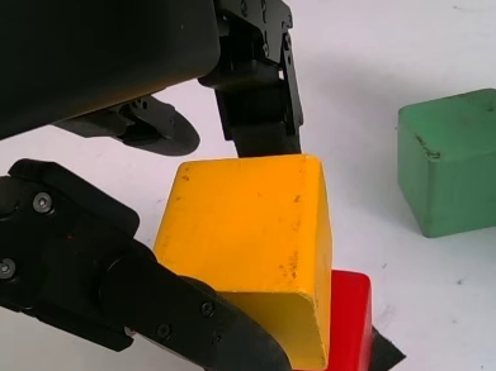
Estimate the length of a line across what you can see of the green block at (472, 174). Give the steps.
Physical size ≈ 6.3 cm
Edges: (458, 95), (483, 227)
Size in pixels = √((483 - 458)² + (227 - 95)²) = 134 px
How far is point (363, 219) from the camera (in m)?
0.248
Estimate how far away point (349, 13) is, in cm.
38.7
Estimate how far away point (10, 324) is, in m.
0.249
